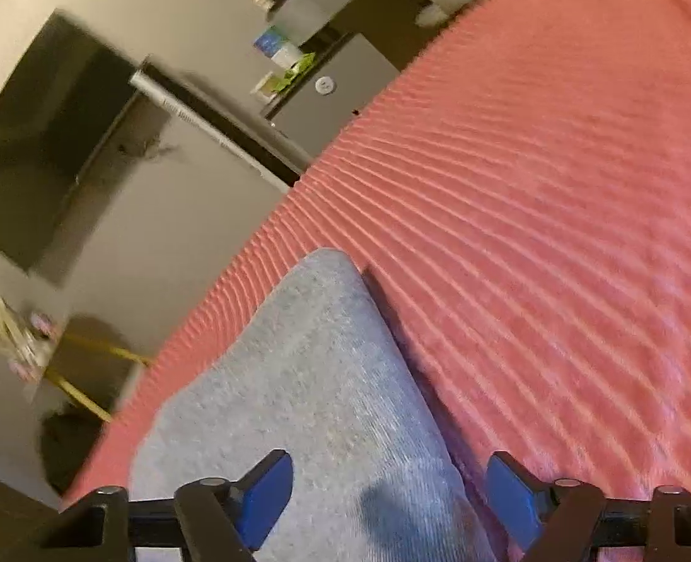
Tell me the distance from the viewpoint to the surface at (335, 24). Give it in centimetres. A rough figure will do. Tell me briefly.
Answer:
The depth of the surface at (335, 24) is 136 centimetres.
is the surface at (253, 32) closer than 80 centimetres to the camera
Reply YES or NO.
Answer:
NO
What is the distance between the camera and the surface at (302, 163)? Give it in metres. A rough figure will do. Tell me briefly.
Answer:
The depth of the surface at (302, 163) is 1.67 metres.
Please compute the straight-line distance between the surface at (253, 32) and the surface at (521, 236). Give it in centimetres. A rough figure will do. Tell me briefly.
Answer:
The surface at (253, 32) and the surface at (521, 236) are 169 centimetres apart.
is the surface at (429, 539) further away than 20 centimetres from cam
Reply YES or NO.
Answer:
NO
